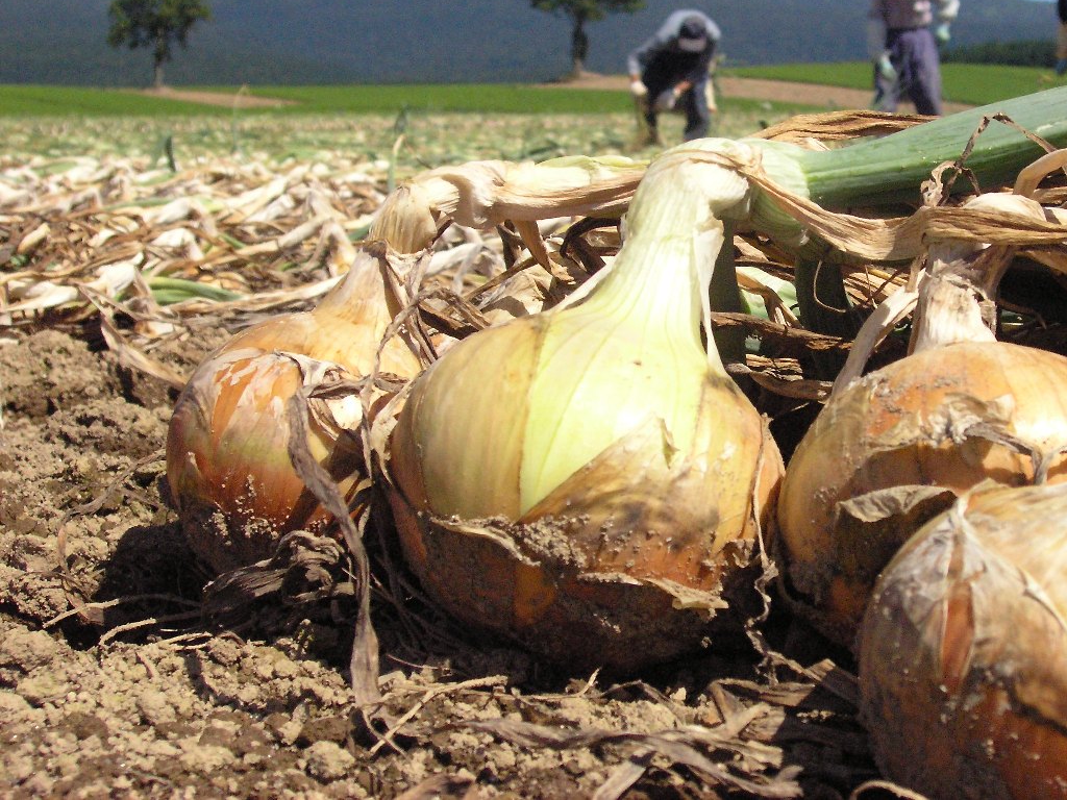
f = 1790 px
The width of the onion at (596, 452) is 8.6 cm.
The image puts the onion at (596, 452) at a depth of 41.4 cm.
